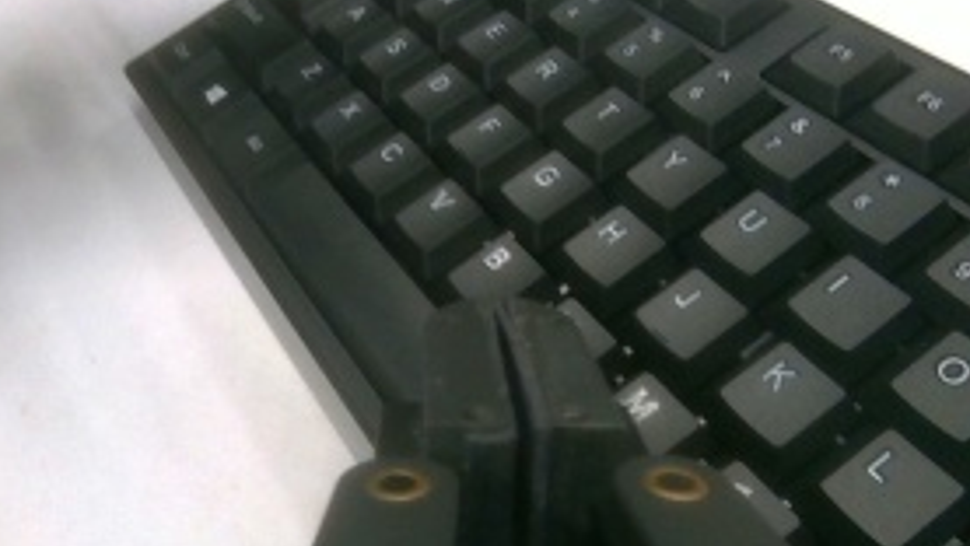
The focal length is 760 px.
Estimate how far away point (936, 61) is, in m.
0.14
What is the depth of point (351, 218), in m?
0.15
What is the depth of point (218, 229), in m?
0.19
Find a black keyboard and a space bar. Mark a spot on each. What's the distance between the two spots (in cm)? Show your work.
Black keyboard: at (516, 106), depth ≈ 16.3 cm
Space bar: at (369, 299), depth ≈ 14.5 cm
Gap in the image plane ≈ 5.1 cm
Depth gap = 16.3 - 14.5 = 1.8 cm
Total distance = sqrt(gap in the image plane^2 + depth gap^2) = sqrt(5.1^2 + 1.8^2) = 5.4 cm
